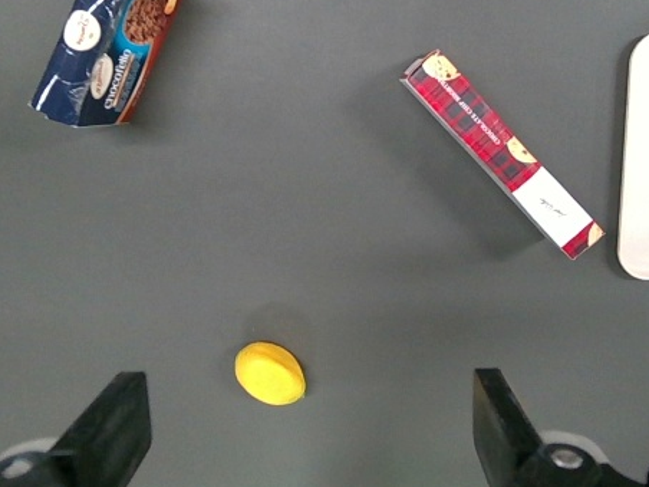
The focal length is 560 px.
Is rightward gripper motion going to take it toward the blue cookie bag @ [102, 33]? Nope
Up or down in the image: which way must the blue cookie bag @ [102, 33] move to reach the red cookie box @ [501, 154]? down
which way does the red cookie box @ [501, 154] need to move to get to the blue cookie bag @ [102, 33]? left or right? left
